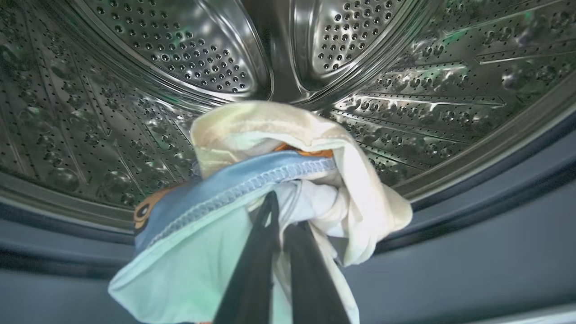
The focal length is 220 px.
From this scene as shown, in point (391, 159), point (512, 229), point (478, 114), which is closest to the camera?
point (512, 229)

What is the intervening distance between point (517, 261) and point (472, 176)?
0.06 metres

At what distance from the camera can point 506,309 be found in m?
0.11

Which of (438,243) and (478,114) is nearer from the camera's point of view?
(438,243)

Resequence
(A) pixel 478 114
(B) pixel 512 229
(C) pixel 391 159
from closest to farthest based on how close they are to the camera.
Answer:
(B) pixel 512 229 → (A) pixel 478 114 → (C) pixel 391 159

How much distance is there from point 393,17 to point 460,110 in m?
0.17

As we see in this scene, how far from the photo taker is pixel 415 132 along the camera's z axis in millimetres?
290

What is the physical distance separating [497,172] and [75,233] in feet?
0.90

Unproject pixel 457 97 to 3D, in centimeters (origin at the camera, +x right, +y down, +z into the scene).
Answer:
(20.2, -7.6, 25.5)

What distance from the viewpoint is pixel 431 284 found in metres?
0.14

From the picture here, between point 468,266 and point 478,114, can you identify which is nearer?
point 468,266

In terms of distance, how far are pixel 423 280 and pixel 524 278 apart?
50mm

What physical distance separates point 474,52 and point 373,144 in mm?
161

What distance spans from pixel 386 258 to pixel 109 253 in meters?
0.19

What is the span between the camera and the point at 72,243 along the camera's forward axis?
0.13 metres

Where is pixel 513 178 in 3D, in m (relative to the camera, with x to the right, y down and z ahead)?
(0.138, 0.010, 0.130)

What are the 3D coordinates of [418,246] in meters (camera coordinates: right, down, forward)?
(0.090, 0.058, 0.152)

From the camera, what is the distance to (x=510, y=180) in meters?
0.13

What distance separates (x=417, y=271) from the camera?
143 millimetres

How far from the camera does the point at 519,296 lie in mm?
107

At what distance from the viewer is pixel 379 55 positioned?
0.35 meters

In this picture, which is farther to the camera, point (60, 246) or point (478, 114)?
point (478, 114)

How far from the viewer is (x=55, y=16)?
223 millimetres
